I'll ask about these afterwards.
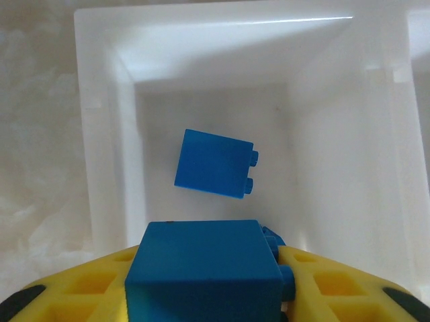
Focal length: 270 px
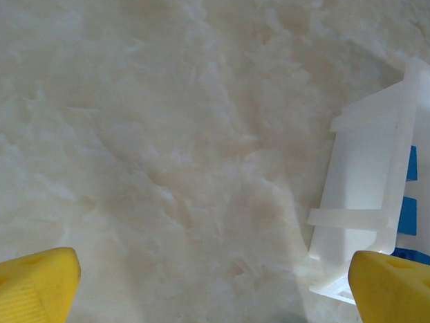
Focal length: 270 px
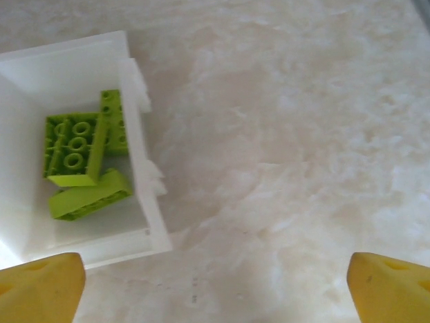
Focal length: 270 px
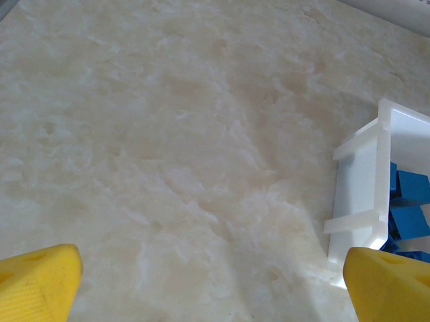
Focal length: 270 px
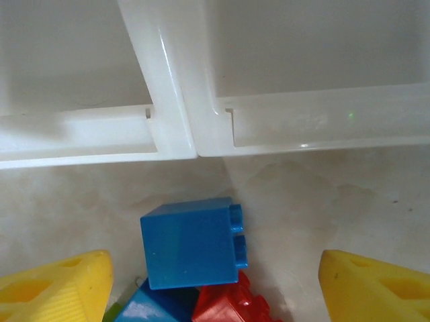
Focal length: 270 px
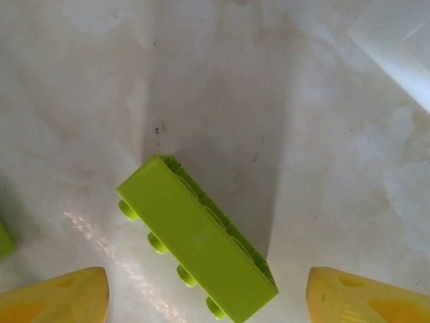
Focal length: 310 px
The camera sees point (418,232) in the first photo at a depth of 10.3 centimeters.
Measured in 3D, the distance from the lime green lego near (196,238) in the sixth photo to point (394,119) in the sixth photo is 9.8 centimeters.
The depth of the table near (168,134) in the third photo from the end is 28.7 centimeters.
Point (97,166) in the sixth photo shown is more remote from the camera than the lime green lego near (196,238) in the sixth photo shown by 3.3 centimeters.
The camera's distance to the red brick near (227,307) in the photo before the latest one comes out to 11.1 centimeters.
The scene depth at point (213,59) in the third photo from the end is 33.6 centimeters.
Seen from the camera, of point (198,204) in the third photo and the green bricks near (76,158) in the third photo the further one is point (198,204) in the third photo.
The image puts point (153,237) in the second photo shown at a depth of 19.6 centimeters.
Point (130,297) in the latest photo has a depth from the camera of 13.7 centimeters.
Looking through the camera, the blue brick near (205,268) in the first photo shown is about 6.8 centimeters away.
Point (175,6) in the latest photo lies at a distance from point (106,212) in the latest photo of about 9.6 centimeters.
